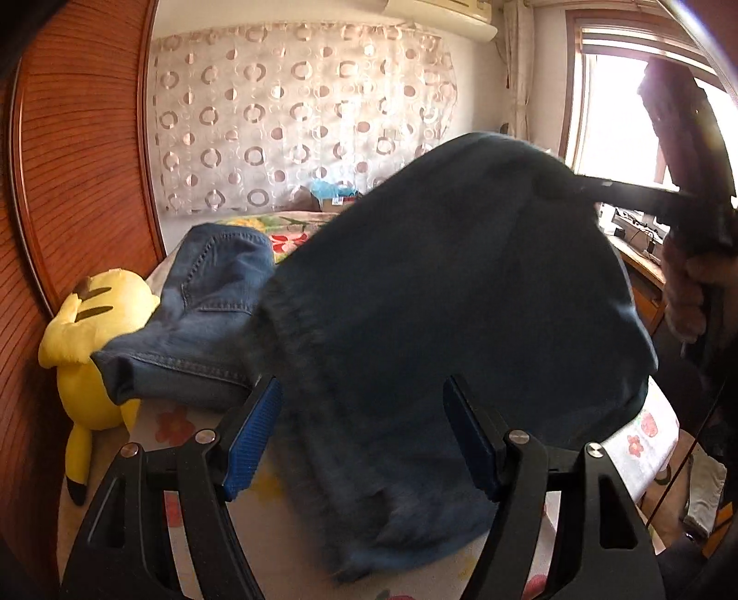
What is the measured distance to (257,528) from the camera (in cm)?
14.4

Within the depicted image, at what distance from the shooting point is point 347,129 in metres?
1.659

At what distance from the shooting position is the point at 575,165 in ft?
4.351

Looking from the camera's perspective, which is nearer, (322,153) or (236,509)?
(236,509)

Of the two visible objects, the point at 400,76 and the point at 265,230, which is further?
the point at 400,76

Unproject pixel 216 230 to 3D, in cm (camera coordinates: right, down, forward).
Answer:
(-18.9, -10.4, 32.6)

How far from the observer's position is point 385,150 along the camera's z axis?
5.894ft

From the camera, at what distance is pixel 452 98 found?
1.607 metres

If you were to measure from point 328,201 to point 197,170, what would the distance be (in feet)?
3.143

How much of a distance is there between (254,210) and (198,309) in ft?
6.065

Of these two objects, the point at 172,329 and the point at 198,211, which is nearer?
the point at 172,329

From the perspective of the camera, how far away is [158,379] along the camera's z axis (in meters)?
0.169

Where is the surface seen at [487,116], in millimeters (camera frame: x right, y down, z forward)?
(1010, -1555, 1727)

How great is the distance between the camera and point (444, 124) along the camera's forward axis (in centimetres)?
172.6

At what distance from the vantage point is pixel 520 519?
0.039 m

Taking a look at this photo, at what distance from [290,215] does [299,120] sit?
82.8 centimetres

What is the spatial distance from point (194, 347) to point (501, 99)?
8.525ft

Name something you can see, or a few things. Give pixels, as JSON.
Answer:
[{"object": "wooden wardrobe", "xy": [79, 185]}, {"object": "yellow plush toy", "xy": [97, 333]}]
